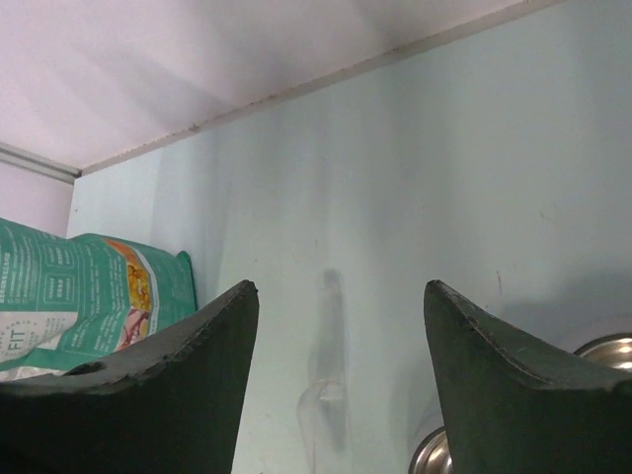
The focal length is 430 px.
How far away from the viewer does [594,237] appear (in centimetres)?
40.0

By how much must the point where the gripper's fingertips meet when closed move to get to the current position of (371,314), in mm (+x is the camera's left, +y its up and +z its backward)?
(-59, -75, -361)

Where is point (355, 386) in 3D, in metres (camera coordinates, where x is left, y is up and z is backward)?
(-0.048, -0.177, -0.500)

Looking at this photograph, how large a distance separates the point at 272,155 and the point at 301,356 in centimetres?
30.4

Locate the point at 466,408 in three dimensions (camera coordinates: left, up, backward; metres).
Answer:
(-0.035, -0.040, -0.097)

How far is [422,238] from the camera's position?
1.630 ft

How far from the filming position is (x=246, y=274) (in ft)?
2.07

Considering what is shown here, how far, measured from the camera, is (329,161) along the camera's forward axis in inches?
23.51

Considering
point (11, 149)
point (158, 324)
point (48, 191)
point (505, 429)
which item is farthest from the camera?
point (48, 191)

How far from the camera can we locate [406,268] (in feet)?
1.64

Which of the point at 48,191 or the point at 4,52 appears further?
the point at 48,191

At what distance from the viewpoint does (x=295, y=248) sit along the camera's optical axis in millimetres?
593

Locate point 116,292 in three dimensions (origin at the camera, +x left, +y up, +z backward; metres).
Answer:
(0.229, -0.064, -0.500)

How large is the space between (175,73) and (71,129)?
0.30 meters

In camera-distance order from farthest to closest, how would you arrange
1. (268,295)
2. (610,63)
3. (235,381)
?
(268,295)
(610,63)
(235,381)

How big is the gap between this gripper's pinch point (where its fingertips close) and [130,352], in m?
0.08

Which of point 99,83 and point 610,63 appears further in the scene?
point 99,83

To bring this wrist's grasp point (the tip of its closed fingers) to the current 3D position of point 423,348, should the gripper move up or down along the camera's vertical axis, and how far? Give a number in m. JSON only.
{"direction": "down", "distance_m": 0.106}

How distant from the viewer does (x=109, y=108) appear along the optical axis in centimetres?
74.6

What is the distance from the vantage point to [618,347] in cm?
33.2

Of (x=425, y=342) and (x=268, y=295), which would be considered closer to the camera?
(x=425, y=342)

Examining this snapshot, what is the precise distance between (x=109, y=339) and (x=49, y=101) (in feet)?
1.52

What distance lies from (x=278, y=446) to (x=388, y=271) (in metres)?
0.26

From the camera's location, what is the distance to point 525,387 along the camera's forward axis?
64 millimetres

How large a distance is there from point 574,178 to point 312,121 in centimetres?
36.0

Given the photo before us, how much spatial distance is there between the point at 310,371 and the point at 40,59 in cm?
58.1

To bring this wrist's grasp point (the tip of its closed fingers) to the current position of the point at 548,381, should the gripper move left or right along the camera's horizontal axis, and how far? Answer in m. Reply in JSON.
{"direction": "right", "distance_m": 0.027}
